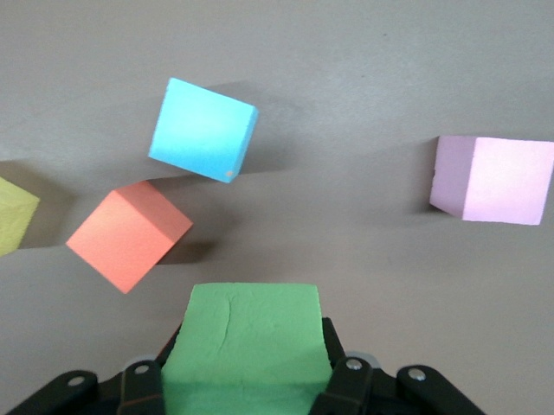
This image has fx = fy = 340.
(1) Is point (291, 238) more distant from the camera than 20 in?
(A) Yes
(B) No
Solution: (B) No
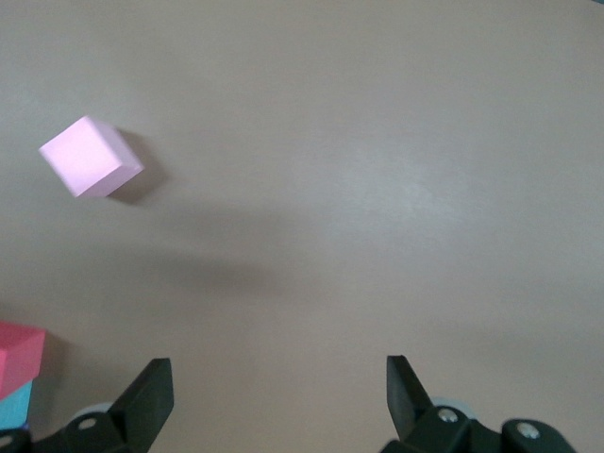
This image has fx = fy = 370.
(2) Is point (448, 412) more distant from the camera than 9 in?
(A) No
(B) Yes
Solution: (A) No
